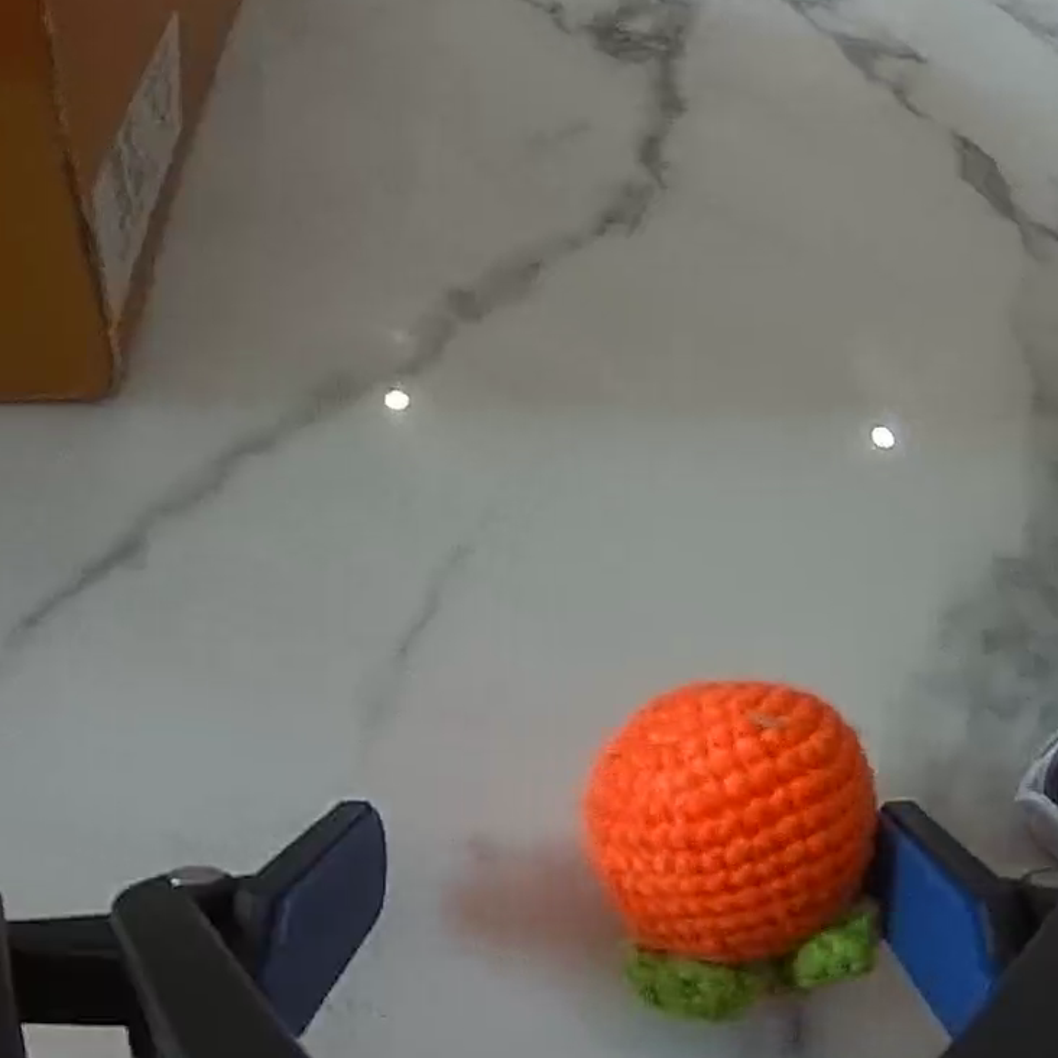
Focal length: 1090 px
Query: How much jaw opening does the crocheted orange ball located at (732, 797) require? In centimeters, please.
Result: 3.7 centimeters or so.
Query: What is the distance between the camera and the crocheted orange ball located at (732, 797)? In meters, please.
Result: Its depth is about 0.125 meters.
